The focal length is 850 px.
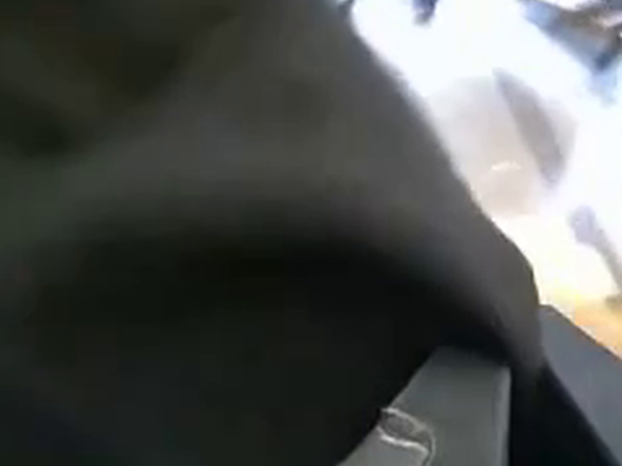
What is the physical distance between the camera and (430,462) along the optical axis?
0.215 ft

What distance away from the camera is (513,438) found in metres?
0.085

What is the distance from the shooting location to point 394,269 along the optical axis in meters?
0.103

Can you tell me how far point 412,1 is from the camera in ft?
13.896

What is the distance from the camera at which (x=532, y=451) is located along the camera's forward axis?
89 millimetres

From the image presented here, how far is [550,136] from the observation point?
11.960 ft

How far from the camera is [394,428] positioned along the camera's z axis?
7.2 cm

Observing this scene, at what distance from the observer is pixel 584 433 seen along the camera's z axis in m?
0.071
